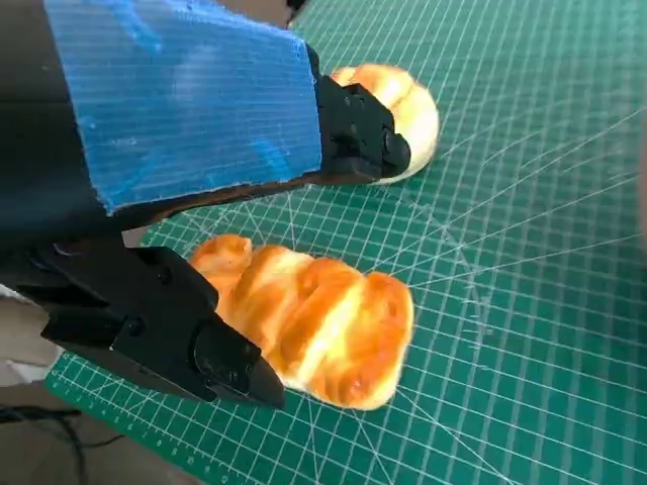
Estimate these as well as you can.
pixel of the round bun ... [399, 101]
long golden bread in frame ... Yes
